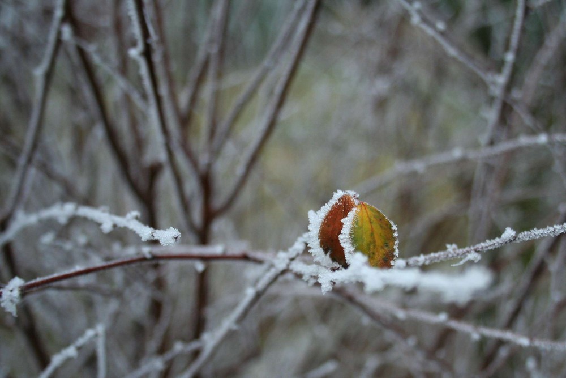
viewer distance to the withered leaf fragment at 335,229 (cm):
17.3
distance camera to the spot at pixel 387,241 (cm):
16.7
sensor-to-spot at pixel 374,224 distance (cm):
16.5
